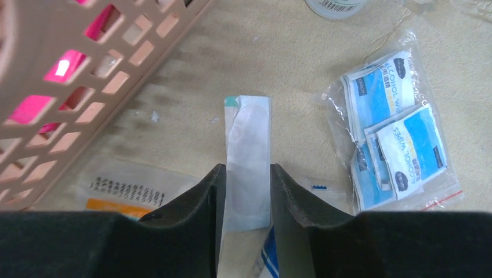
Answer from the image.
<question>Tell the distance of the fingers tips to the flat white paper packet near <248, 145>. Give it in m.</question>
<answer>0.018 m.</answer>
